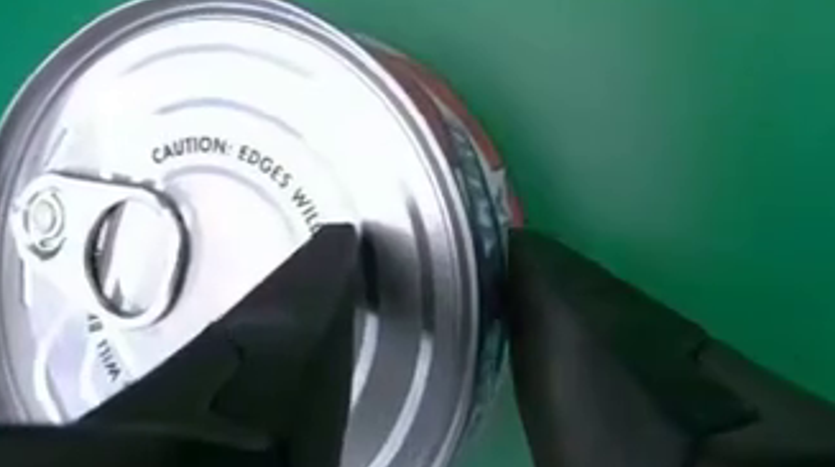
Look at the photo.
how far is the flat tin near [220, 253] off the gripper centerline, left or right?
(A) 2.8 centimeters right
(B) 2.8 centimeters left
(B) 2.8 centimeters left
